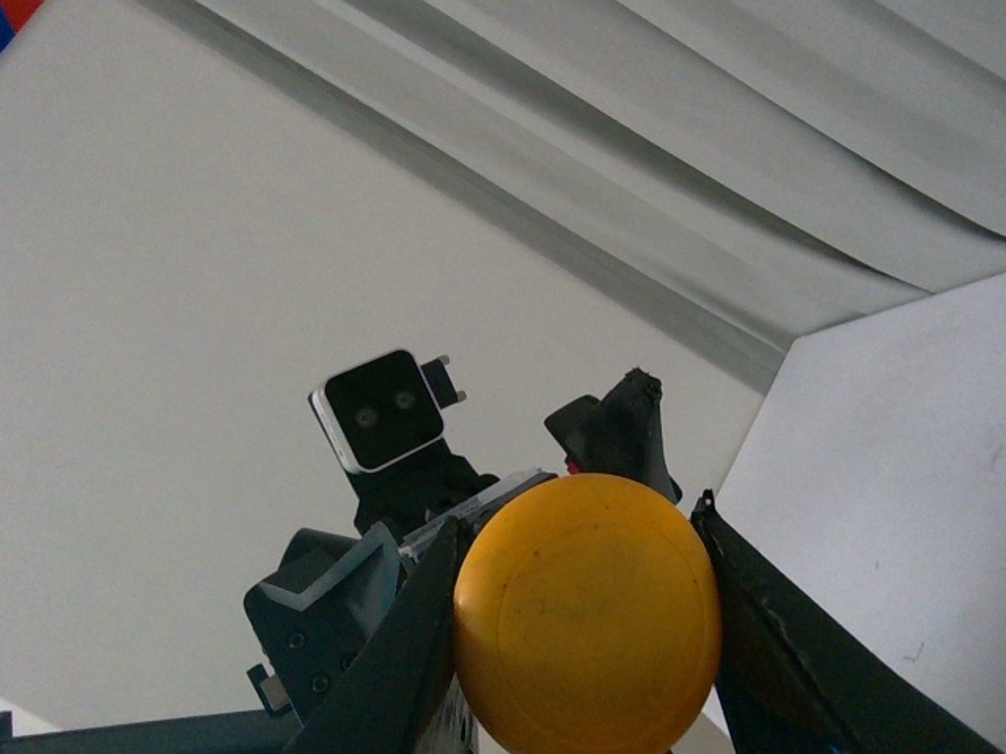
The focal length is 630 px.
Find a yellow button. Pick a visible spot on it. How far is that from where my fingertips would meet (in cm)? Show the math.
Where the fingertips would meet: pixel (553, 525), depth: about 10.0 cm
Yellow button: pixel (583, 613), depth: about 7.7 cm
Ahead = object depth - fingertip depth = 7.7 - 10.0 = -2.3 cm
Right of the fingertips: about 0.2 cm
Down from the fingertips: about 0.6 cm
Distance = sqrt(ahead^2 + right^2 + down^2) = sqrt((-2.3)^2 + 0.2^2 + 0.6^2) = 2.4 cm
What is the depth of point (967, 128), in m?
0.433
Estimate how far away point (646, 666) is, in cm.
7.6
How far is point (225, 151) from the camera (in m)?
0.836
